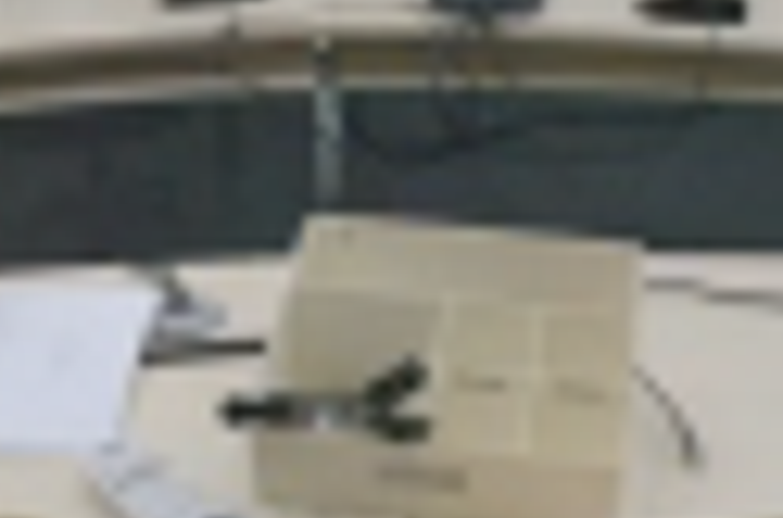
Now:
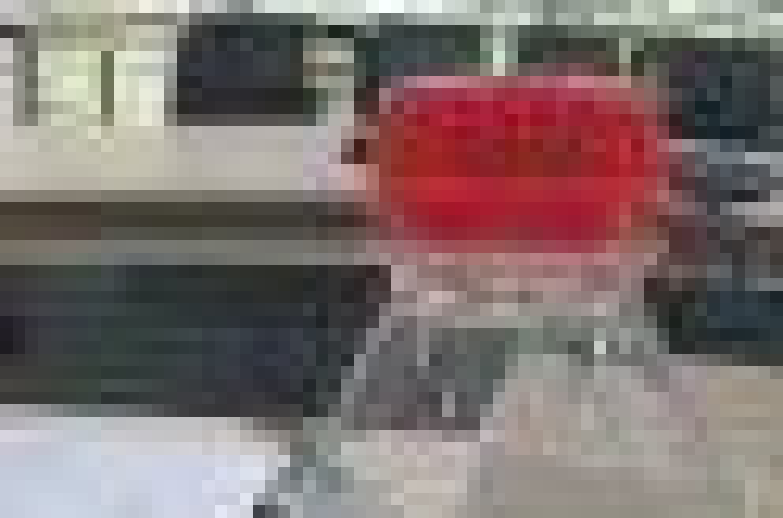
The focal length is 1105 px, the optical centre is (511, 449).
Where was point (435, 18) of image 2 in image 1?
out of view
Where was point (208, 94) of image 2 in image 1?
out of view
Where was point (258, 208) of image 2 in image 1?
[91, 57]
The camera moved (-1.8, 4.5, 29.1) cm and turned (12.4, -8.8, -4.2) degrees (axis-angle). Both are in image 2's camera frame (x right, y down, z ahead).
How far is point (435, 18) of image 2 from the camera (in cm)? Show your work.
In image 1: out of view, so can't triangulate
Estimated depth: about 460.1 cm
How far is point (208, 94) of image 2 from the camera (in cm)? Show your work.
In image 1: out of view, so can't triangulate
Estimated depth: about 373.2 cm
